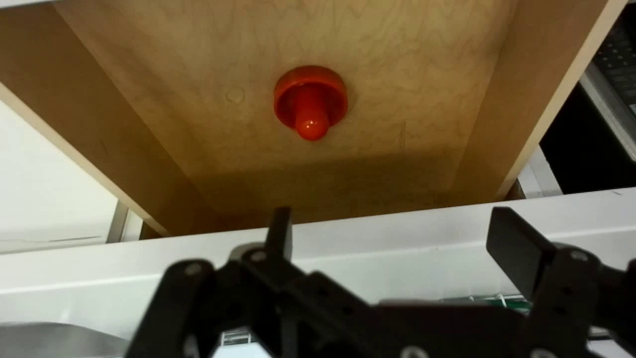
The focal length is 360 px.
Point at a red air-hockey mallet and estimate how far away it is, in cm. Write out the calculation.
Location: (311, 102)
Edges: (284, 124), (336, 73)
Size in the image = sqrt((336 - 284)^2 + (124 - 73)^2) = 73 px
Real size: about 7.5 cm
Distance from the camera = focal length * real size / size in the image = 360 * 7.5 / 73 = 37.0 cm
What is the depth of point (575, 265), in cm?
11.0
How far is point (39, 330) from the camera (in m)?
0.417
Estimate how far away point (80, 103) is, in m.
0.298
